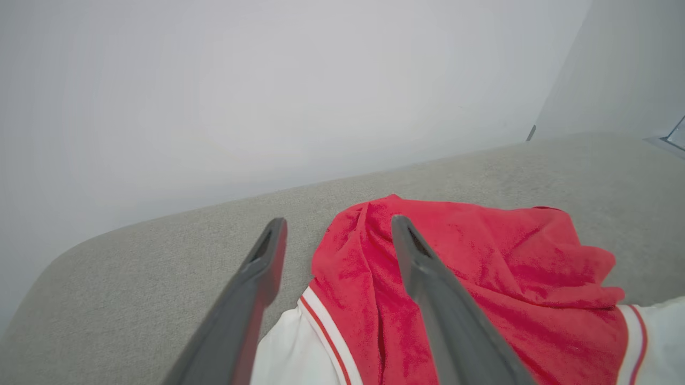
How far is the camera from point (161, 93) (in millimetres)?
404

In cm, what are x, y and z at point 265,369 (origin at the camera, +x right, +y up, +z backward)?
(-6.5, -15.5, -22.1)

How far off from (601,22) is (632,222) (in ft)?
1.383

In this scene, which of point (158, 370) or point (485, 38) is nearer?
point (158, 370)

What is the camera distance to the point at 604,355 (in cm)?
19.9

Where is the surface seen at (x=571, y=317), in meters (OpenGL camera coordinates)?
(0.196, -0.111, -0.216)

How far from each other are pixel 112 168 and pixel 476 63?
697 mm

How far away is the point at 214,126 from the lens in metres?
0.457

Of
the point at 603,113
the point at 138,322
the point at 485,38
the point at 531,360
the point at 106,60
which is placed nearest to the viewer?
the point at 531,360

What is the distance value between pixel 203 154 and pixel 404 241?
1.613ft

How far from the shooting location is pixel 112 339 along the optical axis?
0.252 m

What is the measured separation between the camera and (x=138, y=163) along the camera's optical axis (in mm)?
471

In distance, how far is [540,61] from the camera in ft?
1.688

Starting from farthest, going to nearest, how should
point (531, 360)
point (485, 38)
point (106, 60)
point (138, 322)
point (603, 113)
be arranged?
point (603, 113) → point (485, 38) → point (106, 60) → point (138, 322) → point (531, 360)

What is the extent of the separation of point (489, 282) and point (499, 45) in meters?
0.442

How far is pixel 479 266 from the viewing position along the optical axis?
10.49 inches

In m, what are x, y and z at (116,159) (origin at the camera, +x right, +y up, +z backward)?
(-0.397, 0.051, -0.455)

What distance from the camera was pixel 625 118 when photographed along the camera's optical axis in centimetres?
76.9

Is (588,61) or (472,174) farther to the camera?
(588,61)

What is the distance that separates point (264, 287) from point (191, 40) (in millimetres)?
420

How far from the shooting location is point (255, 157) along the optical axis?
1.686 ft

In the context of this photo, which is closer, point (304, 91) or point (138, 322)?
point (138, 322)

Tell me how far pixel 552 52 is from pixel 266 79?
1.828 feet
